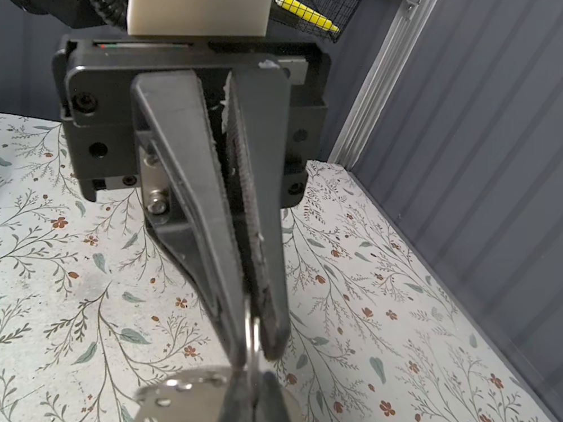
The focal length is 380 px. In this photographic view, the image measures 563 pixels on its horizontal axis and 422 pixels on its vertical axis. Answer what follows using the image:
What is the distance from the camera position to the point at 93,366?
1.125 ft

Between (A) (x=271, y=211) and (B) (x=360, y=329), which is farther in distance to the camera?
(B) (x=360, y=329)

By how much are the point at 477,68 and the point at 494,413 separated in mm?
498

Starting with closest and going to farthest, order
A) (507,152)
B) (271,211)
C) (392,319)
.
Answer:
1. (271,211)
2. (392,319)
3. (507,152)

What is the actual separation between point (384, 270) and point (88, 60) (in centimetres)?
58.5

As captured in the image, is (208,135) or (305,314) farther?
(305,314)

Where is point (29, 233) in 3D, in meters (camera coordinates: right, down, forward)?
(-0.291, 0.023, 0.420)

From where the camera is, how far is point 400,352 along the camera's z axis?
0.508m

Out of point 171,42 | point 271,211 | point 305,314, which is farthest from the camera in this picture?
point 305,314

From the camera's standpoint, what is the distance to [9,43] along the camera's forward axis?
0.563 metres

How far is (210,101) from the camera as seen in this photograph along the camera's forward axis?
12.6cm

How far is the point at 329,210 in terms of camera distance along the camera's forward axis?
2.368 ft

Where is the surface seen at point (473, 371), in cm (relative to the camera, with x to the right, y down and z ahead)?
(24.8, 19.4, 53.4)

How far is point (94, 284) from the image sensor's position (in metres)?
0.406

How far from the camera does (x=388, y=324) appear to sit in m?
0.539

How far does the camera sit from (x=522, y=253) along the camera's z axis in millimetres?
598

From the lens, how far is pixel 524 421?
50.0 centimetres

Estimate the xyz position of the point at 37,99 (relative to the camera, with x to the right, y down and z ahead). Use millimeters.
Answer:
(-432, -185, 625)

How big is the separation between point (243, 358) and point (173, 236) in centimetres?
5.9

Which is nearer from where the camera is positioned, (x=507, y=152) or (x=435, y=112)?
(x=507, y=152)

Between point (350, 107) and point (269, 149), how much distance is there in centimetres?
79.9

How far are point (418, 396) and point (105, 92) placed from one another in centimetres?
47.0

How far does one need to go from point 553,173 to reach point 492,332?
0.244 meters
